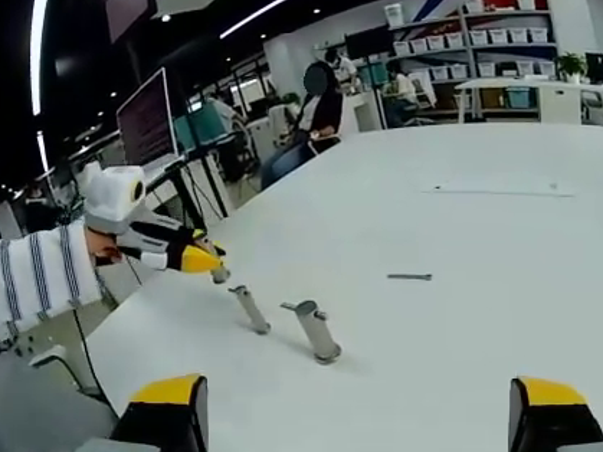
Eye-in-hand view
depth of point (474, 3)
Use a full sentence.
=> From the viewpoint of this photo, point (474, 3) is 3358mm away.
camera to point (400, 406) distance pls
Use a full sentence.
=> In this image, the depth of point (400, 406) is roughly 198mm.
How far are point (474, 3) and point (148, 405) from each other? Use a full sentence.
=> Measured point to point, point (474, 3) and point (148, 405) are 5645mm apart.
Which of point (148, 405) and point (420, 445) is at the greater distance from the camera? Use a full sentence.
=> Measured from the camera, the farther of point (148, 405) and point (420, 445) is point (420, 445).
Please compute the straight-line distance between point (298, 32) and point (520, 208). Use a full sentence.
=> The Euclidean distance from point (298, 32) to point (520, 208) measures 6693mm.
